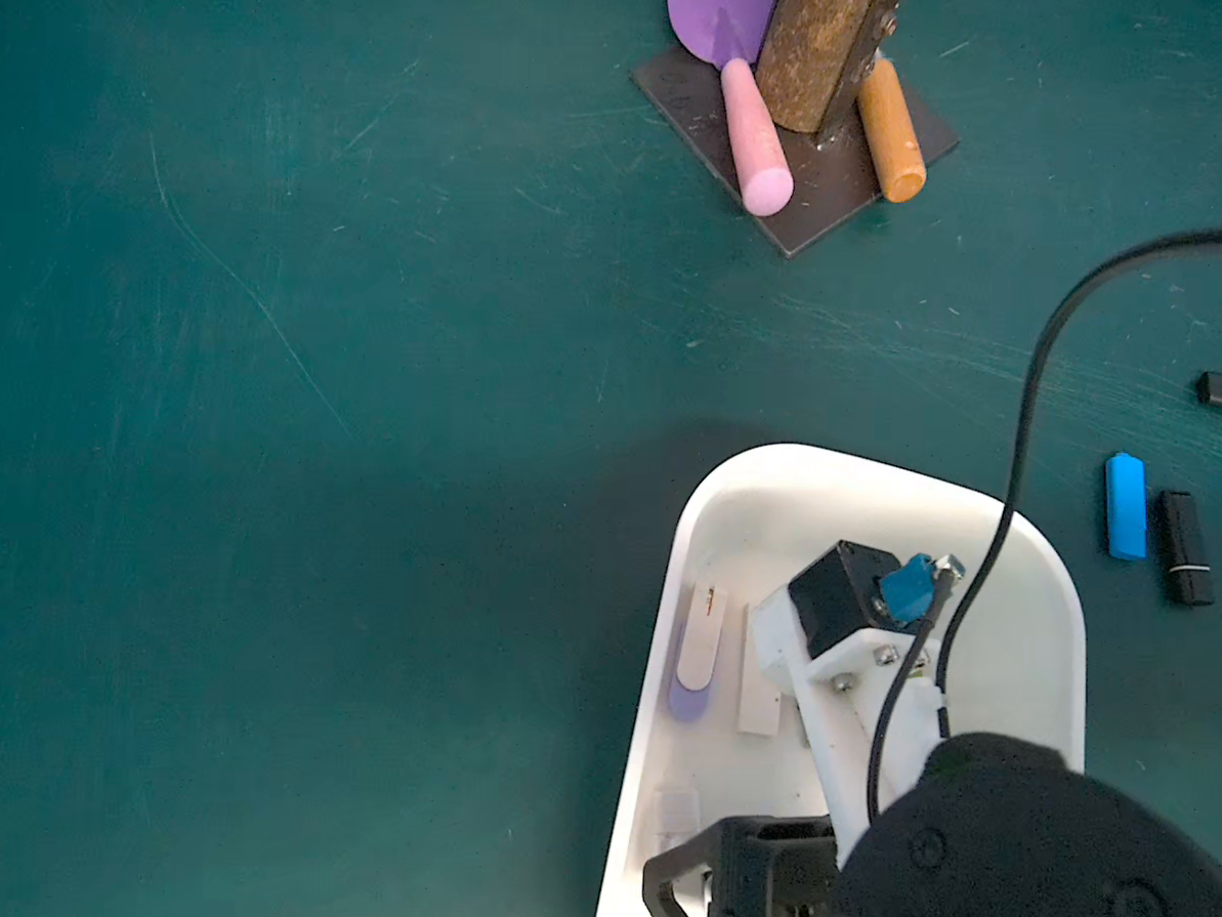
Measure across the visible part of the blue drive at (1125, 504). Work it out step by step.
Physical size ≈ 5.2 cm
Edges: (1125, 453), (1127, 559)
Size in pixels = √((1127 − 1125)² + (559 − 453)²) = 106 px
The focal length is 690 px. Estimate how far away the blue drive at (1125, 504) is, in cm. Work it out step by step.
Distance from the camera = focal length × physical size / size in pixels = 690 × 5.2 / 106 = 33.8 cm
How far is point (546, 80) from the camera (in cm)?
38.2
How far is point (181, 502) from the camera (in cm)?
30.6
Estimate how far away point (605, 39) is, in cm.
39.3
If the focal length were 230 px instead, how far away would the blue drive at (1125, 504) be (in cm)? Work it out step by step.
Distance from the camera = focal length × physical size / size in pixels = 230 × 5.2 / 106 = 11.3 cm
